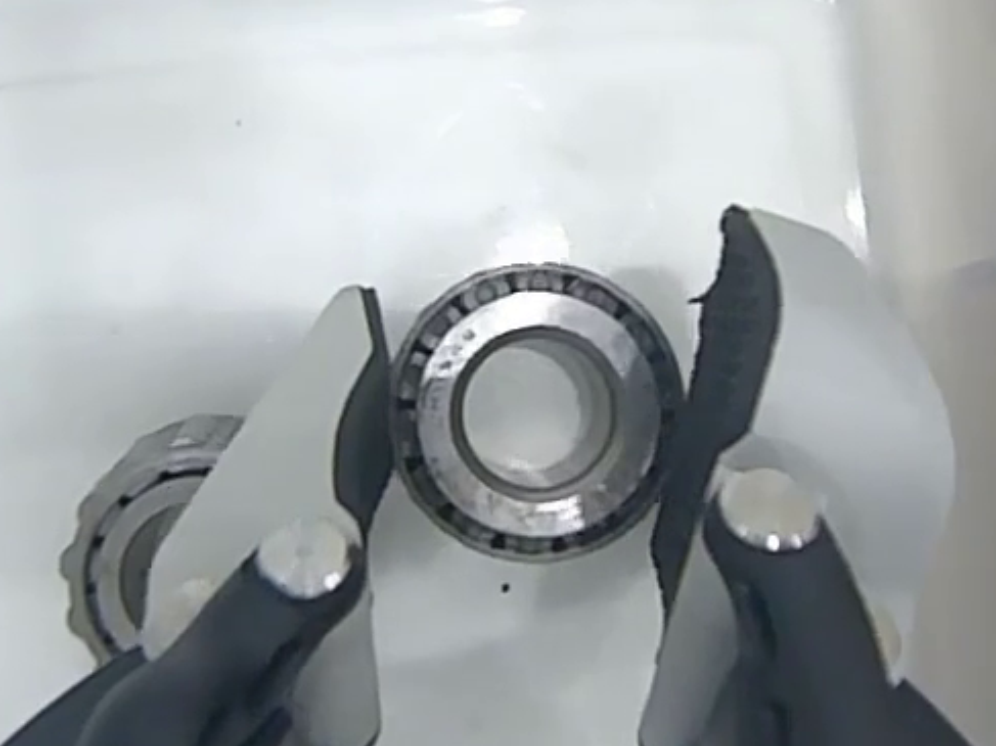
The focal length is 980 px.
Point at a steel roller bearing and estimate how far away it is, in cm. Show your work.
Position in the image: (532, 387)
Endpoints: (499, 555), (563, 266)
Size in the image = sqrt((563 - 499)^2 + (555 - 266)^2) = 296 px
Actual size ≈ 3.7 cm
Depth = focal length * actual size / size in the image = 980 * 3.7 / 296 = 12.2 cm
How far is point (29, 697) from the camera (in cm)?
13.4
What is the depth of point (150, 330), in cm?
13.7
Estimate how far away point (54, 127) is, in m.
0.137
